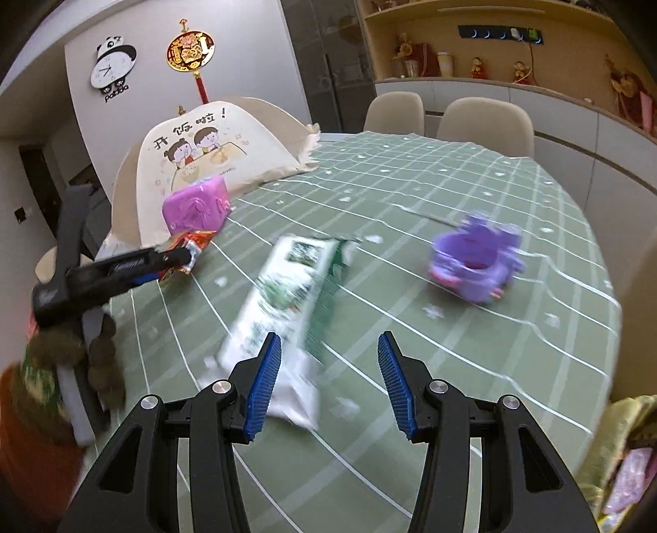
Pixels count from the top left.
At what distance from the camera does the white grid at x=452, y=205 appear?
Options: 29.1 cm | 16.7 cm
29.1 cm

At what distance from the camera does the wrapper at x=198, y=239 appear?
Options: 26.9 cm | 57.5 cm
26.9 cm

At what distance from the camera does point x=292, y=356 appear?
Options: 7.6 cm | 57.9 cm | 14.9 cm | 29.4 cm
14.9 cm

At what distance from the camera does point x=298, y=217 appear?
Options: 33.6 cm | 47.3 cm
33.6 cm

